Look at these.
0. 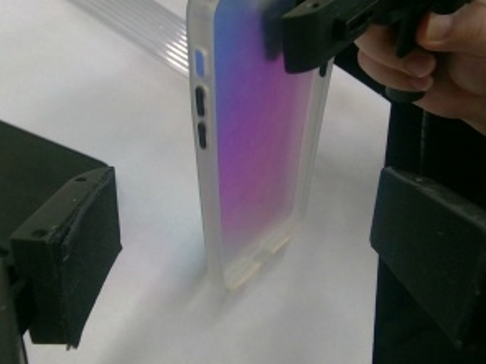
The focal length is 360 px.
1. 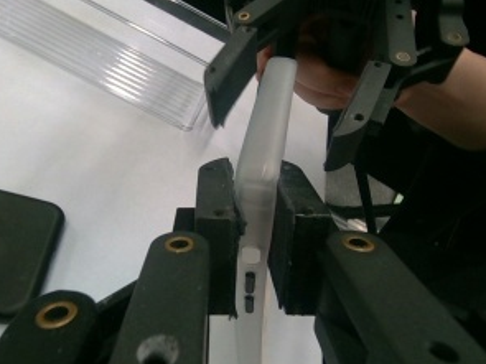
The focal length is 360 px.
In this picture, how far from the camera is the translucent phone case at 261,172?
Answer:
8.9 centimetres
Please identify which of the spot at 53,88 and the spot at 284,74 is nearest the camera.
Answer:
the spot at 284,74
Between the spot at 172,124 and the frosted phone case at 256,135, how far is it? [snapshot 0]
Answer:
14.5 centimetres
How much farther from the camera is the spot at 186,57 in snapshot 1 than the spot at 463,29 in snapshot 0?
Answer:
27.2 centimetres
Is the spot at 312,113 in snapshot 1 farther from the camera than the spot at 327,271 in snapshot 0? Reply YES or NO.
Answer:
YES
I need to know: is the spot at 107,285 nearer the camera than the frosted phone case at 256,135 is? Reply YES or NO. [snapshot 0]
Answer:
NO
